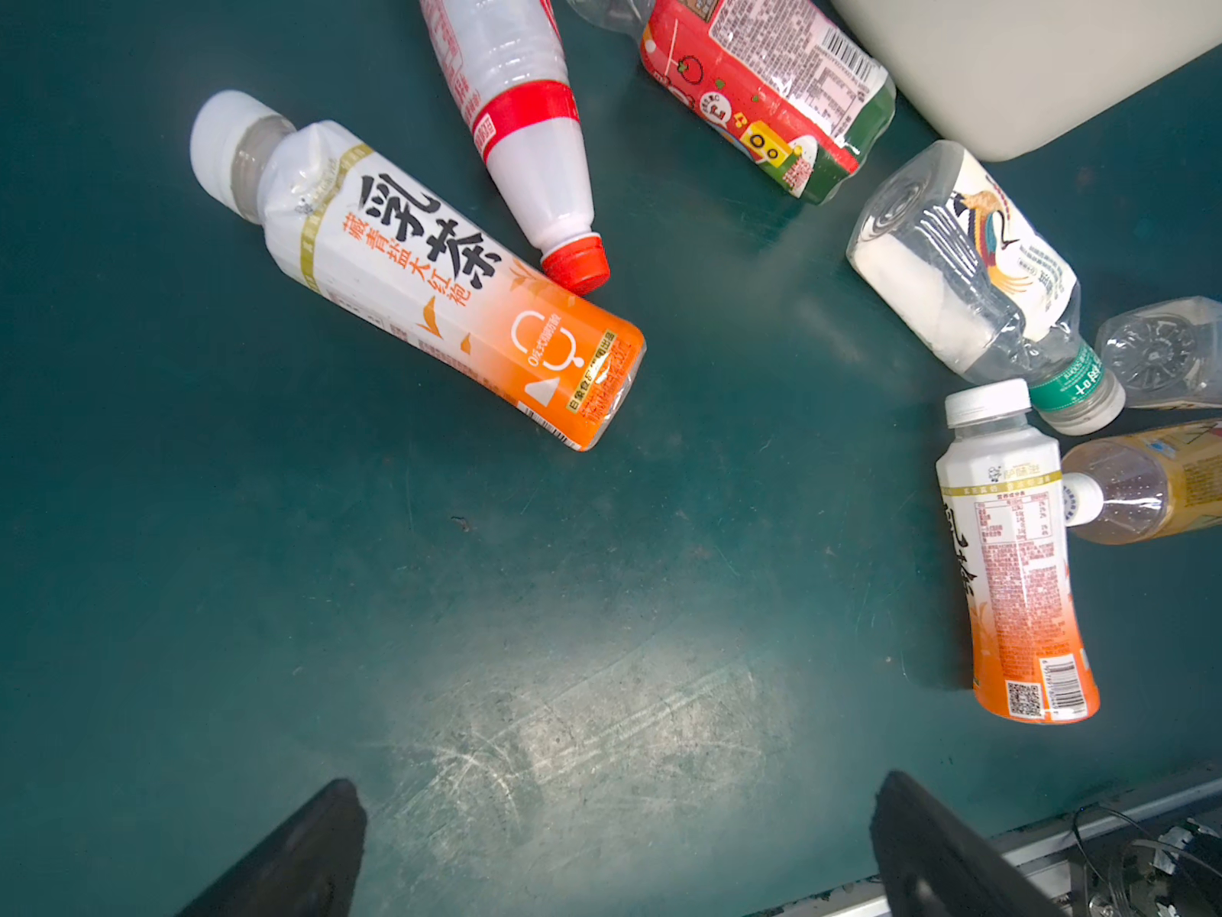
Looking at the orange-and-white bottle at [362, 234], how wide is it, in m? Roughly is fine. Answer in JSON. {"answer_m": 0.05}
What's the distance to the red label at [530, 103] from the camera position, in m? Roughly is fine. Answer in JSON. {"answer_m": 0.22}
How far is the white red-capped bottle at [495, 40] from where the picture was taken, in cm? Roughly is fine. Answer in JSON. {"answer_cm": 21}
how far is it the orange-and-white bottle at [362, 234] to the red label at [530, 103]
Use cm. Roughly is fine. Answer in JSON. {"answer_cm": 9}
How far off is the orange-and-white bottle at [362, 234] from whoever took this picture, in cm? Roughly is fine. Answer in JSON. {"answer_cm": 19}
